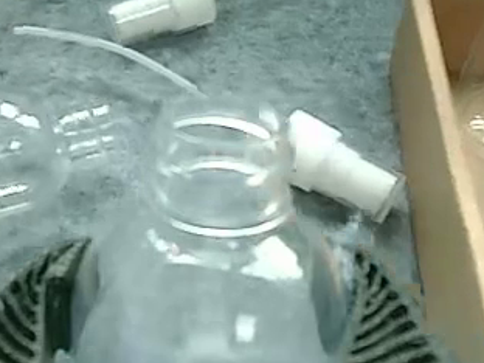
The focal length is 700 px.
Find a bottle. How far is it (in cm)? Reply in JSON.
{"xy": [211, 301], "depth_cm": 9.8}
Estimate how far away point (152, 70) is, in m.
0.276
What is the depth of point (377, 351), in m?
0.094
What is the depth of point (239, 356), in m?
0.094
